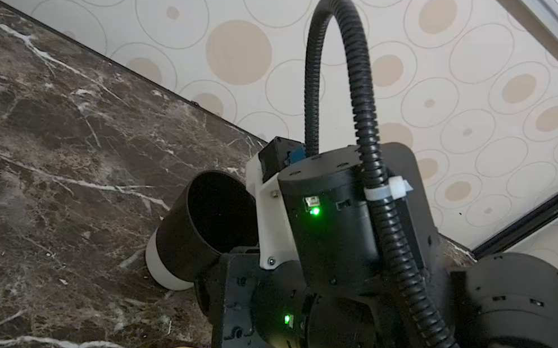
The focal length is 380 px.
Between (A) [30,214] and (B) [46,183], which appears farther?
(B) [46,183]

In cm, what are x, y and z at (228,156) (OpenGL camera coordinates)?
(-7.6, 2.6, -58.8)

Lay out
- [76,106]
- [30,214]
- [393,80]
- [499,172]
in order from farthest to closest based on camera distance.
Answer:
[499,172] > [393,80] > [76,106] > [30,214]

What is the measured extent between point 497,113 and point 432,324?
65.6 centimetres

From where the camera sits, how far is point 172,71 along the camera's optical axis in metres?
0.621

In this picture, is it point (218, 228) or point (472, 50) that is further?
point (472, 50)

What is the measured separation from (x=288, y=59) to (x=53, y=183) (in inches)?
14.87

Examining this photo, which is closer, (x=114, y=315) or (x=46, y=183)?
(x=114, y=315)

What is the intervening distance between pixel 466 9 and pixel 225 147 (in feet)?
1.397

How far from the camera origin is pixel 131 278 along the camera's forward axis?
0.390m

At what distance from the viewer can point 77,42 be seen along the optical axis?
1.834 feet

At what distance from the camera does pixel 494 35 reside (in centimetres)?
58.9

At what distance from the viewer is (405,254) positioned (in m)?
0.167

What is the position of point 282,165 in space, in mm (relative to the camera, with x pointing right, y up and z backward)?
(3, 6, -284)

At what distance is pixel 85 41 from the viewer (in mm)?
580

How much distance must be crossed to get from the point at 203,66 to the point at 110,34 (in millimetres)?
142

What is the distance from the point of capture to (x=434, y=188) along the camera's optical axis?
818 mm

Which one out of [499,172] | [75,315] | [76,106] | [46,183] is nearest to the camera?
[75,315]

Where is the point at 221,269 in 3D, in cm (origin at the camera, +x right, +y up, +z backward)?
(-3.8, -6.0, -25.9)

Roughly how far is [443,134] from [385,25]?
258mm

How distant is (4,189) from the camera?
36.9cm

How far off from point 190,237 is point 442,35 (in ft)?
1.638

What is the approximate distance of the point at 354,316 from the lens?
7.76 inches
